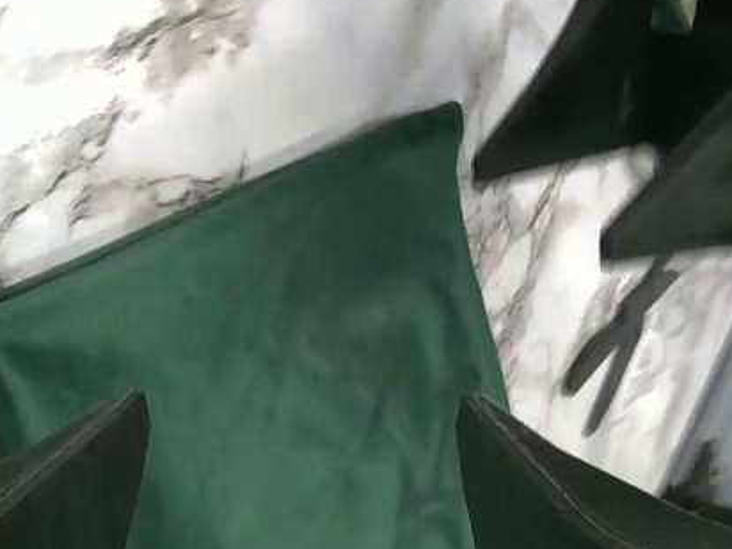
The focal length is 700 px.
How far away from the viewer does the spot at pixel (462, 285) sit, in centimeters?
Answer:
34.3 cm
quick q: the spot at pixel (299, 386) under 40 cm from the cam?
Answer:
yes
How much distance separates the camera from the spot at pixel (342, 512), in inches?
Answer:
11.0 in
